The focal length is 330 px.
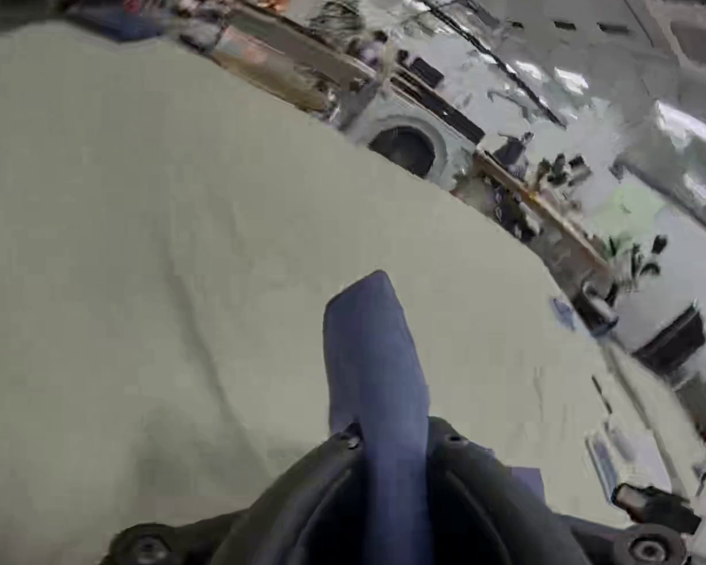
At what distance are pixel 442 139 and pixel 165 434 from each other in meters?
1.644

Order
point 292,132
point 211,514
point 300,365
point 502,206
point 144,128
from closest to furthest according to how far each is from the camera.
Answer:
point 211,514, point 300,365, point 144,128, point 292,132, point 502,206

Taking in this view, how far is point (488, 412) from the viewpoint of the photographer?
0.429m

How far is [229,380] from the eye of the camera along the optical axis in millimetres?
275

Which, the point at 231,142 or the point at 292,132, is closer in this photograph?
the point at 231,142

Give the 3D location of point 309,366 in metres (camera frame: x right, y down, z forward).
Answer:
(-0.046, 0.087, 0.336)

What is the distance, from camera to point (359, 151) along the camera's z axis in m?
0.963

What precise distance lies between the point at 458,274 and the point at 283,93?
137.4cm

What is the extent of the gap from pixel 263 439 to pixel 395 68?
5.074 feet

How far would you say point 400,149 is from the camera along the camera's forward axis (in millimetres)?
1588

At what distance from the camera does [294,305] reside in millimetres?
380

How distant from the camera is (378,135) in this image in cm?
151.7

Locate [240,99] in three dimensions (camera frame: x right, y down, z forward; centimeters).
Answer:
(-29.8, -45.9, 72.5)

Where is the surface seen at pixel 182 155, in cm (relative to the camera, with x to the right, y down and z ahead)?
(-26.5, -18.9, 43.8)

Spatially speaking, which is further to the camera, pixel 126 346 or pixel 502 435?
pixel 502 435

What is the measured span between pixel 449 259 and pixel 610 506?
64.5 centimetres

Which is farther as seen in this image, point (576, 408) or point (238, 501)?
point (576, 408)

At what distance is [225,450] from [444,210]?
3.051 feet

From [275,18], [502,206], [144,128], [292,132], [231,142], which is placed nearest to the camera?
[144,128]

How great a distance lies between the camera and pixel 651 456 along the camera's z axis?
556mm

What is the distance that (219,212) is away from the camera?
409 millimetres

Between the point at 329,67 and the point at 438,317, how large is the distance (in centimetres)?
141.7

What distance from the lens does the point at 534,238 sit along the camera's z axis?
15.060ft
